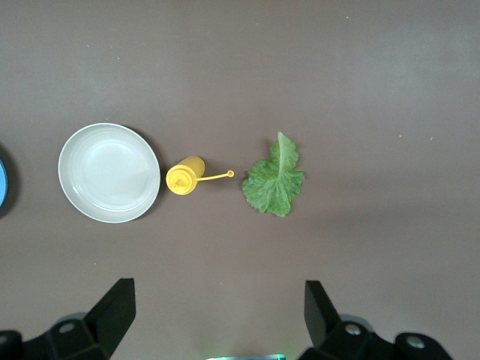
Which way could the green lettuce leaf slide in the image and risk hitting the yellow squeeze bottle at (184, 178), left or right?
left

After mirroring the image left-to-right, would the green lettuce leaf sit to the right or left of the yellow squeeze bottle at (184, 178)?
left

